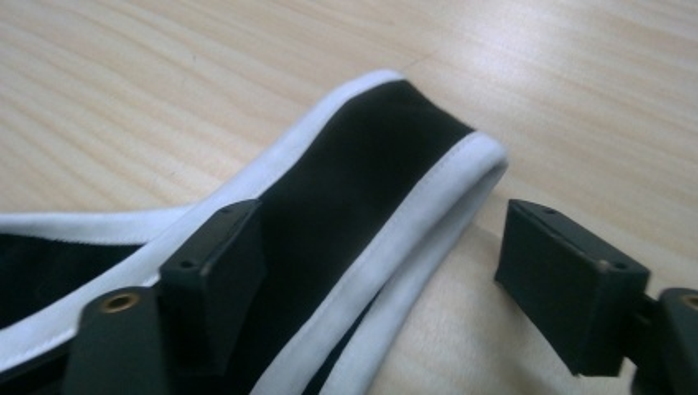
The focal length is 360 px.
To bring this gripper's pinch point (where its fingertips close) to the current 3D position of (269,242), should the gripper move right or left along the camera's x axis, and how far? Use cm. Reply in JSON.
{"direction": "left", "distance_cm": 3.0}

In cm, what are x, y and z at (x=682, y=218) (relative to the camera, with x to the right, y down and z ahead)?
(11.1, 0.7, 11.8)

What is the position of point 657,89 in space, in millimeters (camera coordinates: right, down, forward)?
(124, -43, 143)

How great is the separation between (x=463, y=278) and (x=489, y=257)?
0.050ft

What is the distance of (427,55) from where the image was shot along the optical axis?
0.512 ft

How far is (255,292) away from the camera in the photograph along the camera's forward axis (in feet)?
0.28

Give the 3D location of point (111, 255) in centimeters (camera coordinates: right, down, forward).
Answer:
(-6.5, 1.6, 9.8)

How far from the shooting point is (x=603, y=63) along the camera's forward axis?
0.494 ft

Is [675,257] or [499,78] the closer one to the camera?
[675,257]

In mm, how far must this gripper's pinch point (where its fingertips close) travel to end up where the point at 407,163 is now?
24

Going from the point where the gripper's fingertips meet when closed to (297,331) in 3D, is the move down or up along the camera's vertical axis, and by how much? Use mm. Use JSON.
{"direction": "down", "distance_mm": 25}

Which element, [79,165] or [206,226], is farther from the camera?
[79,165]

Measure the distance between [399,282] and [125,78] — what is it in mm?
146

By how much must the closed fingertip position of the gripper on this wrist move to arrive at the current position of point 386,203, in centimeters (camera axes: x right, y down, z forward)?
(0.1, -0.5, -1.8)

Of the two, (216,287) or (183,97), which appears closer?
(216,287)

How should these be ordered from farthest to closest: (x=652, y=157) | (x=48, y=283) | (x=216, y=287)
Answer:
(x=652, y=157) > (x=48, y=283) > (x=216, y=287)

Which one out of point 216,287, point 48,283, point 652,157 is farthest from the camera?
point 652,157

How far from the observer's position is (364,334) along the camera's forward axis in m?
0.10

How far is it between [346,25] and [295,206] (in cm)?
10.7

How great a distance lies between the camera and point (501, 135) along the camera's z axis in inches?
5.36

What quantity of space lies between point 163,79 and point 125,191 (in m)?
0.05

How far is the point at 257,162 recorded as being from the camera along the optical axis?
127 mm

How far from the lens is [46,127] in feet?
0.47

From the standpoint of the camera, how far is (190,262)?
0.07 metres

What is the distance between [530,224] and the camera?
3.19 inches

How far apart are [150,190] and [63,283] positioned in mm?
44
